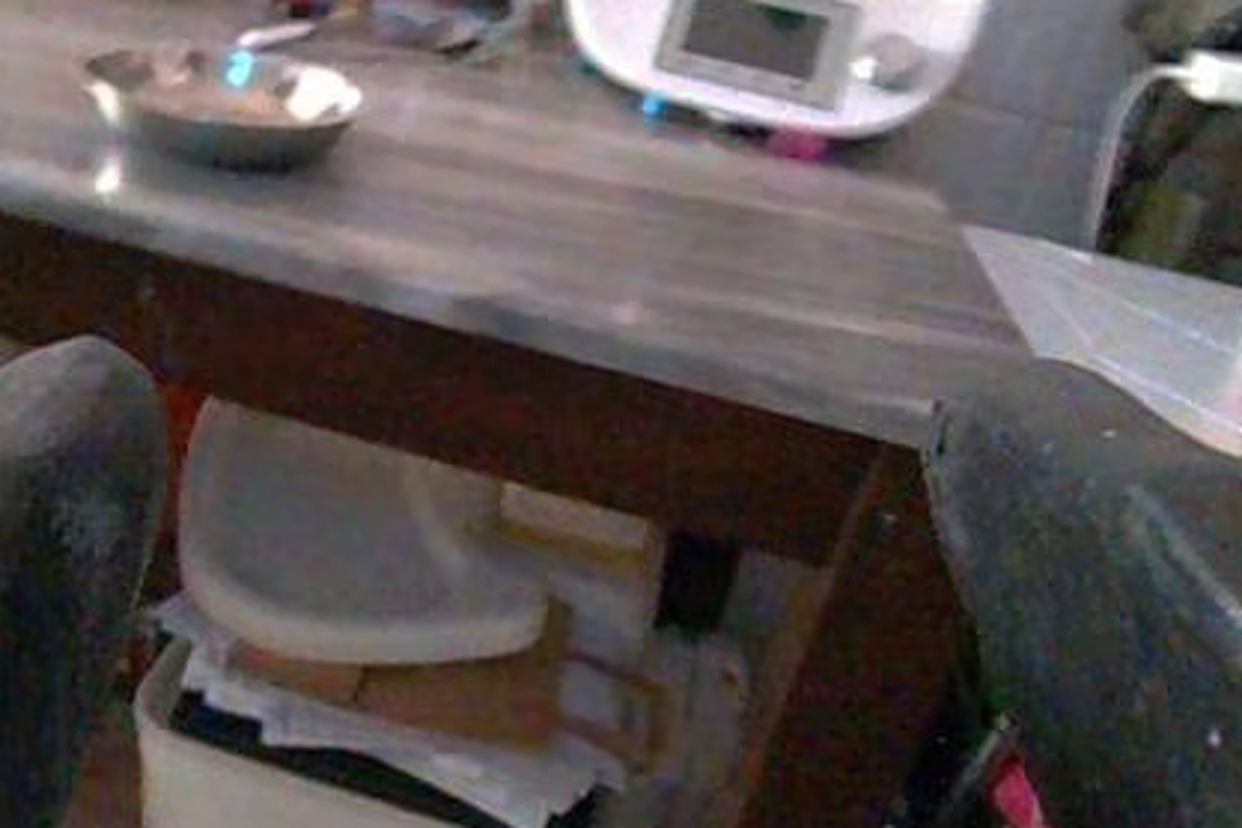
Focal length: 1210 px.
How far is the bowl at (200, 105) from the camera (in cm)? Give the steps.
Physical size ≈ 11.4 cm
Opposite edges: (94, 99), (356, 116)
Size in pixels = √((356 - 94)² + (116 - 99)²) = 263 px
Distance = focal length × physical size / size in pixels = 1210 × 11.4 / 263 = 52.4 cm
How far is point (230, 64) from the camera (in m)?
0.607
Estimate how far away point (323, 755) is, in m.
0.852
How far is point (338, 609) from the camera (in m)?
0.886
